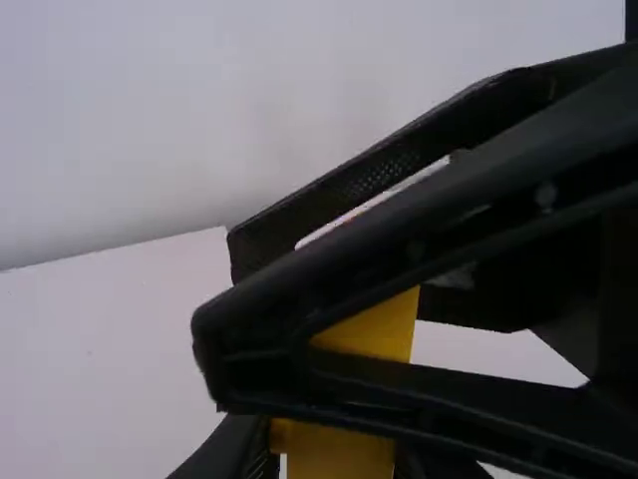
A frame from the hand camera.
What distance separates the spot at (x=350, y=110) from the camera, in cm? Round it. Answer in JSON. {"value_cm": 43}
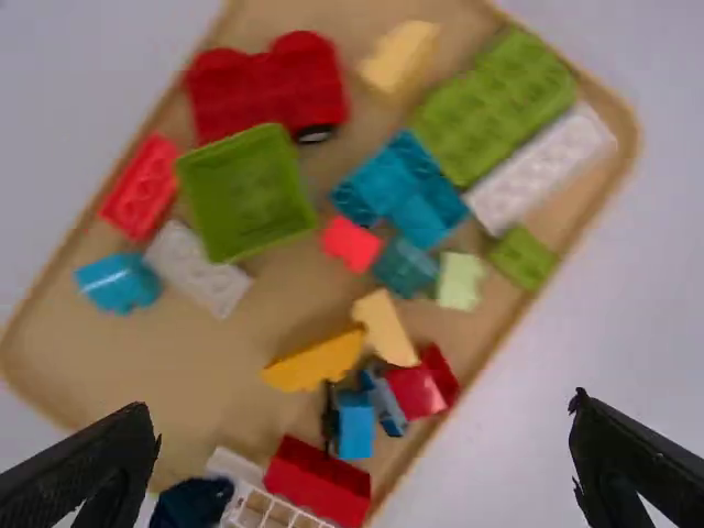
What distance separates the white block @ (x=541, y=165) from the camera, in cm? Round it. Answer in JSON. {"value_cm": 26}
